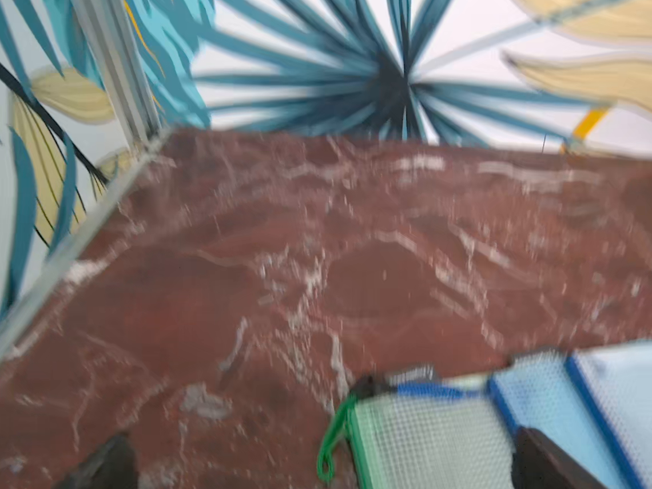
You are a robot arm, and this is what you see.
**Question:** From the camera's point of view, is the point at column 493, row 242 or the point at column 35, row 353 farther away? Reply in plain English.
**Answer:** The more distant is the point at column 493, row 242.

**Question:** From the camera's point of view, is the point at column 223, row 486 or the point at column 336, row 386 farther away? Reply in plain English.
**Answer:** The more distant is the point at column 336, row 386.

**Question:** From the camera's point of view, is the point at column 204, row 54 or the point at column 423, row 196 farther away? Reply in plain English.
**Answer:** The more distant is the point at column 204, row 54.

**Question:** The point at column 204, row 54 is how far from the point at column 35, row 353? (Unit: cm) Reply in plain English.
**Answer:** About 31.9 cm apart.

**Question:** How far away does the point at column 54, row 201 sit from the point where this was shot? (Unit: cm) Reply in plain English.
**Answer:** It's roughly 37.2 cm from the lens.

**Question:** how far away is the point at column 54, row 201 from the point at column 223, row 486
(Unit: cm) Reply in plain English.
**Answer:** About 31.3 cm, straight-line.

